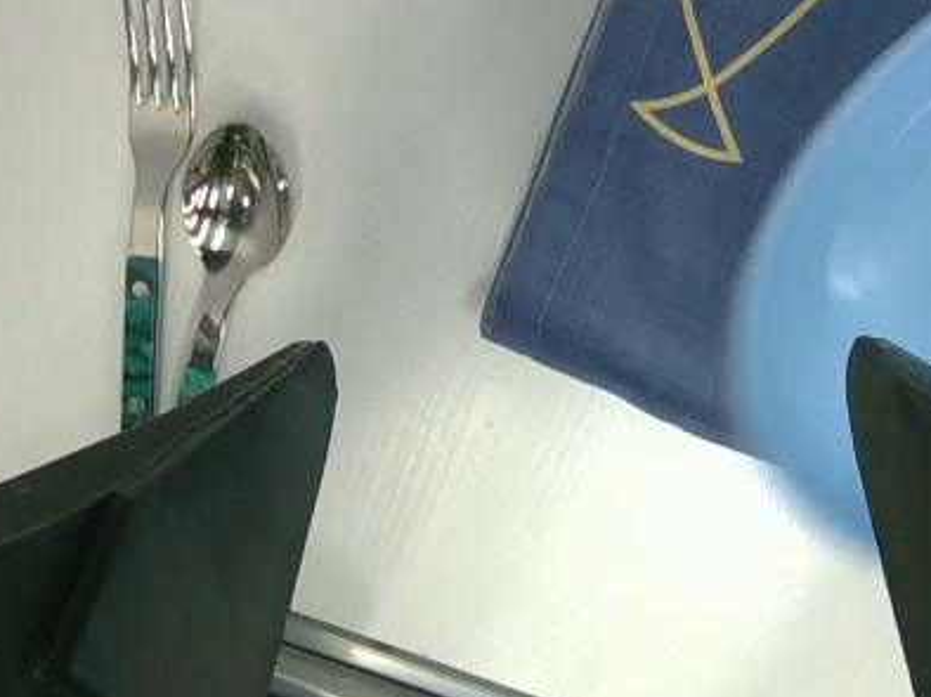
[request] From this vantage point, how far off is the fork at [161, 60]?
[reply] The fork at [161, 60] sits about 0.348 m away.
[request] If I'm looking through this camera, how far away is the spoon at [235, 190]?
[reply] The depth is 0.334 m.
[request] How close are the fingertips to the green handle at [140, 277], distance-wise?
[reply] About 0.264 m straight-line.
